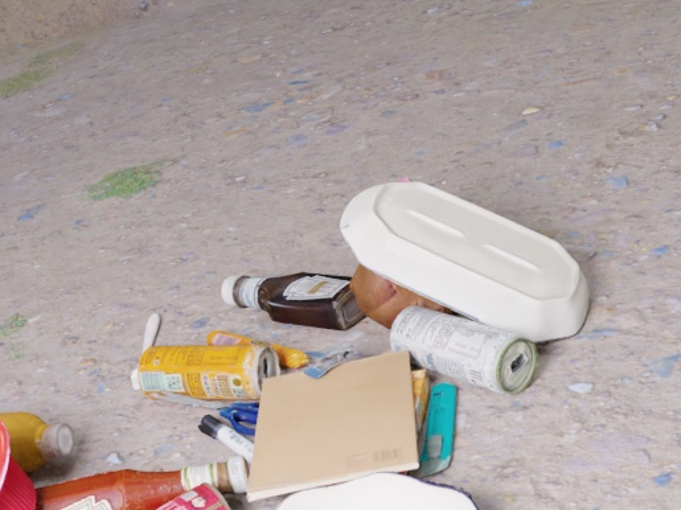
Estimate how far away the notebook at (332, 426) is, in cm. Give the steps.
Edge pixels: (254, 443), (416, 412)
Actual size across the line of sight ≈ 15.2 cm
Apparent size = sqrt((416 - 254)^2 + (443 - 412)^2) = 165 px
Focal length ≈ 1210 px
Depth = focal length * actual size / apparent size = 1210 * 15.2 / 165 = 111.5 cm
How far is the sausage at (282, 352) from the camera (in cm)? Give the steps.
Edge pixels: (206, 336), (309, 364)
Actual size across the line of sight ≈ 11.8 cm
Apparent size = sqrt((309 - 206)^2 + (364 - 336)^2) = 107 px
Depth = focal length * actual size / apparent size = 1210 * 11.8 / 107 = 133.4 cm
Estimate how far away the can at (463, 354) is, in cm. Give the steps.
Edge pixels: (390, 328), (535, 373)
Actual size across the line of sight ≈ 14.6 cm
Apparent size = sqrt((535 - 390)^2 + (373 - 328)^2) = 152 px
Depth = focal length * actual size / apparent size = 1210 * 14.6 / 152 = 116.2 cm
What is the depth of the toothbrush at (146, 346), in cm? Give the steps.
Edge pixels: (158, 312), (133, 389)
Actual size across the line of sight ≈ 9.4 cm
Apparent size = sqrt((158 - 133)^2 + (389 - 312)^2) = 81 px
Depth = focal length * actual size / apparent size = 1210 * 9.4 / 81 = 140.4 cm
